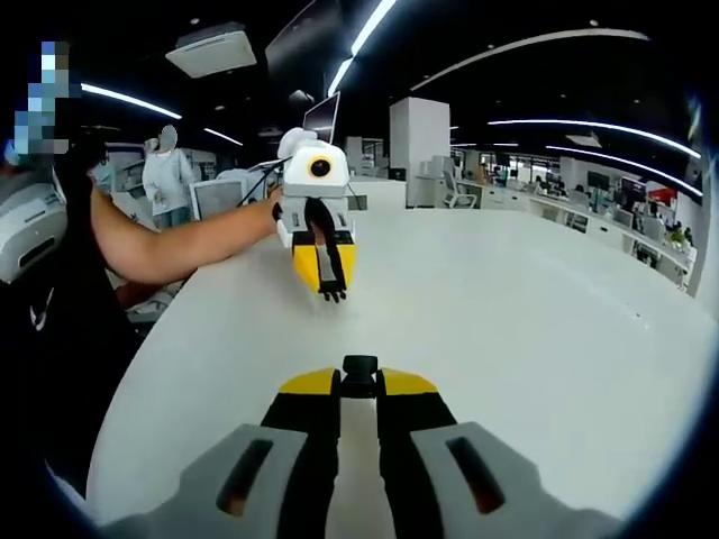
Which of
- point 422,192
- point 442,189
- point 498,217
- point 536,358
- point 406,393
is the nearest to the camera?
point 406,393

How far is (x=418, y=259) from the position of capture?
1.126ft

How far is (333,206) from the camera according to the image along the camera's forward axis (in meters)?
0.263

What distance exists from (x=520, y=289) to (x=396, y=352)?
0.652ft

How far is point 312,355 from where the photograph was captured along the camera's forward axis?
0.561ft

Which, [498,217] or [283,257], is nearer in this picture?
[283,257]

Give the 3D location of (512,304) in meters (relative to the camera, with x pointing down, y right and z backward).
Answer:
(0.041, 0.171, -0.220)

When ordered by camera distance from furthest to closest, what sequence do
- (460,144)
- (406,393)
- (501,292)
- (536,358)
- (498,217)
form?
(460,144) > (498,217) > (501,292) > (536,358) > (406,393)

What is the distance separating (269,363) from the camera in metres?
0.160

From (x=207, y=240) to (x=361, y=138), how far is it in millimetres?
6065

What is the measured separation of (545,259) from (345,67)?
3786 mm

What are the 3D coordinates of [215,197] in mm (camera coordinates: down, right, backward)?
(-515, -1046, -1441)

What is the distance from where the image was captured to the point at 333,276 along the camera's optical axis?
222 mm

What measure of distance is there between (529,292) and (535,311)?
0.046 metres

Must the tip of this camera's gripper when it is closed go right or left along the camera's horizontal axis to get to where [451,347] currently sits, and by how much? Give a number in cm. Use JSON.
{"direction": "right", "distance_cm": 6.3}

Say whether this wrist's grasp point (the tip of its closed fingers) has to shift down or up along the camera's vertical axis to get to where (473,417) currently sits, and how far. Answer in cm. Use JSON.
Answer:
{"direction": "down", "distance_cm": 3.7}

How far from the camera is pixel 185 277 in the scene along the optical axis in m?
0.323

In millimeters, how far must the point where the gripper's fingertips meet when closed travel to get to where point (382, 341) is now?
58

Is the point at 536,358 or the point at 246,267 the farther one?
the point at 246,267

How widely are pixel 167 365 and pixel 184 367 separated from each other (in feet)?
0.067

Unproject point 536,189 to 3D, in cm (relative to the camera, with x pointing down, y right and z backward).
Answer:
(-138.7, 314.1, -313.4)

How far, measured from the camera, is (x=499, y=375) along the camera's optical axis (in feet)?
0.452

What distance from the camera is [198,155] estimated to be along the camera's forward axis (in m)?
4.800

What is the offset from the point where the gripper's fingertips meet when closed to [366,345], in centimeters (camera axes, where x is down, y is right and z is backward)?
(0.7, -0.5, -5.3)

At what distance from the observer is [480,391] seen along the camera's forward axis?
128mm

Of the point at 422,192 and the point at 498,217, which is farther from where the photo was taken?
the point at 422,192

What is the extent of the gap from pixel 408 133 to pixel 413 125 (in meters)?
0.218
